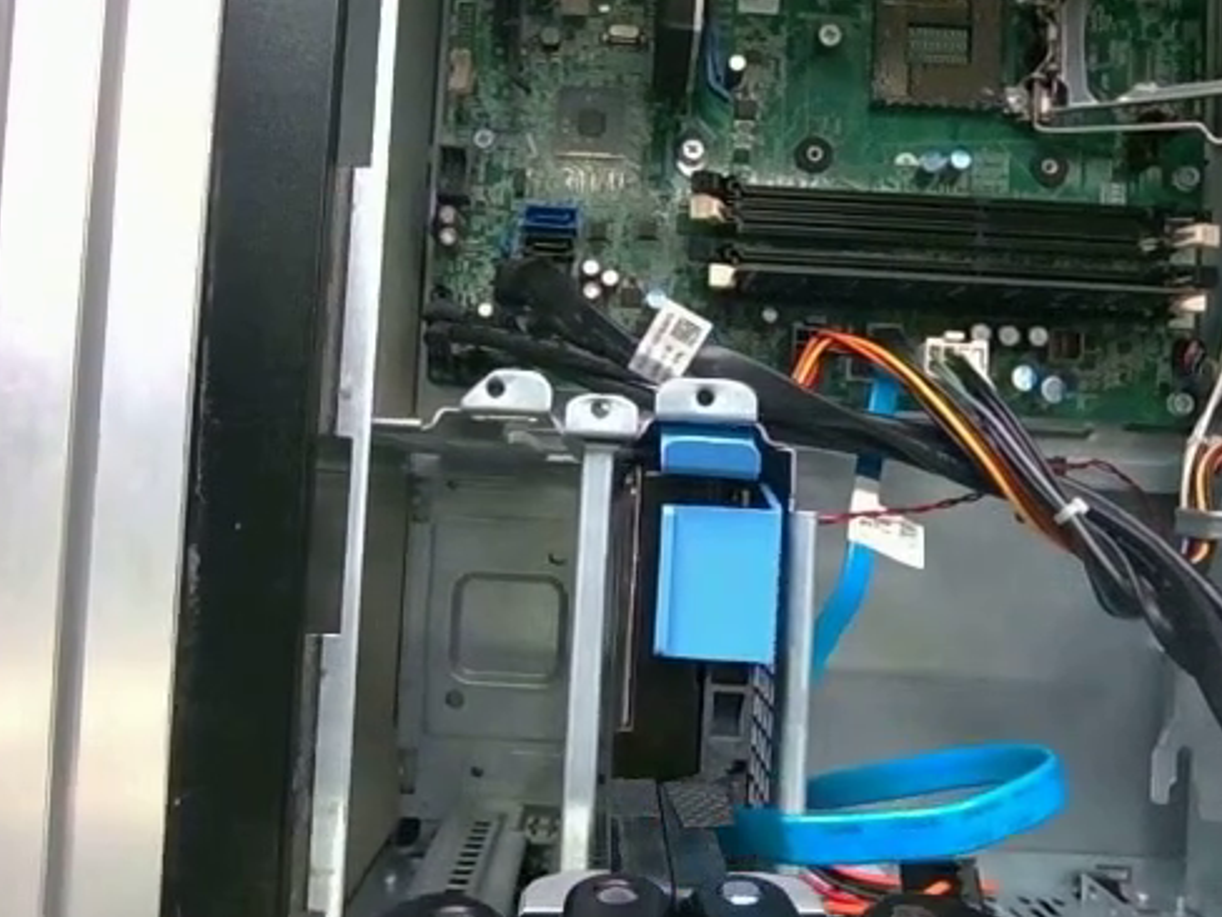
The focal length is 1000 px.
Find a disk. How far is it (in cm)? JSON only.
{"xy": [709, 572], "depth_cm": 17.0}
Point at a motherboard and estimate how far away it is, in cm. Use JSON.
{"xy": [852, 83], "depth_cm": 31.6}
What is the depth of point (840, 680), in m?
0.33
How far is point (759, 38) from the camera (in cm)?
31.7
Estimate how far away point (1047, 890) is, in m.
0.31
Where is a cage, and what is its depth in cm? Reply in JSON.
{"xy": [467, 610], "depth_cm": 32.4}
